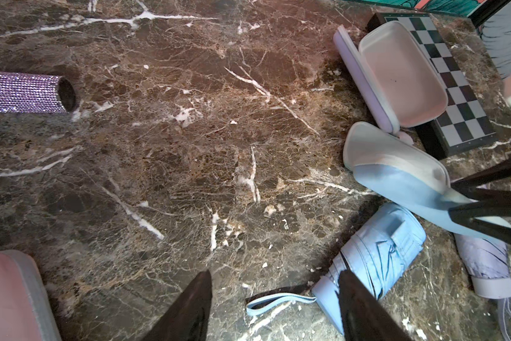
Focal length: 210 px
* **in-hand camera vertical offset from the gripper's centerline to the glittery microphone at pixel (36, 86):** 0.058 m up
* **left or right from the fingertips to the glittery microphone at pixel (36, 86):** left
* **end effector to the glittery microphone at pixel (36, 86) axial:** 0.155 m
